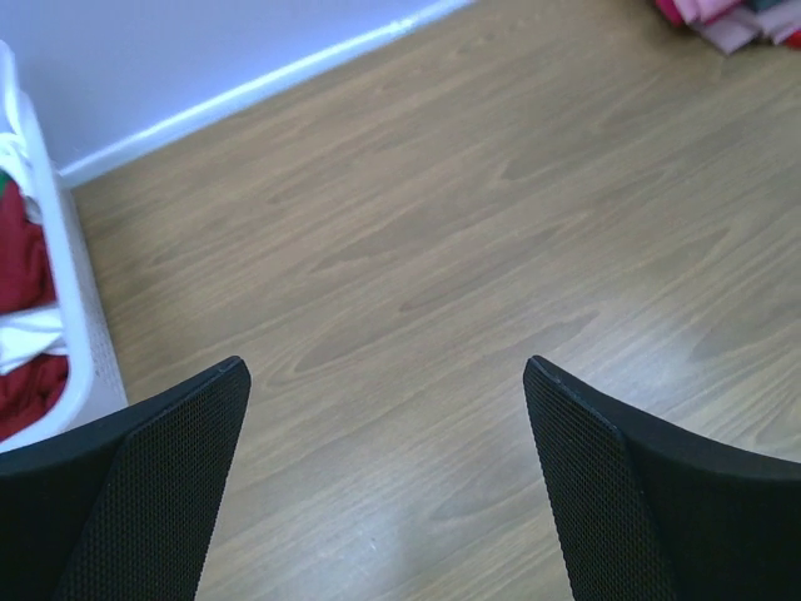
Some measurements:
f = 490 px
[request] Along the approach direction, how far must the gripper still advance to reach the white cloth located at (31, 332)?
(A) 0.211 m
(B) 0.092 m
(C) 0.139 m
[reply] (C) 0.139 m
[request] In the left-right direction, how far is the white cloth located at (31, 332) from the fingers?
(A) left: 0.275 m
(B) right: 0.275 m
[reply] (A) left: 0.275 m
